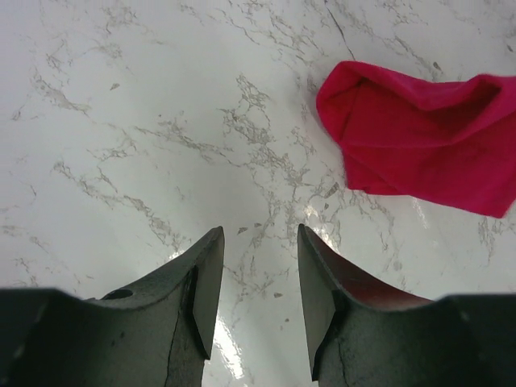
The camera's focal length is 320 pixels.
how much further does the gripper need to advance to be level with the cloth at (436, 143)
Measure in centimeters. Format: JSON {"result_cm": 13.4}
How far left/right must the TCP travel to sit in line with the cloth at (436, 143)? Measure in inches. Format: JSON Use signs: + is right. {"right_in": 6.2}
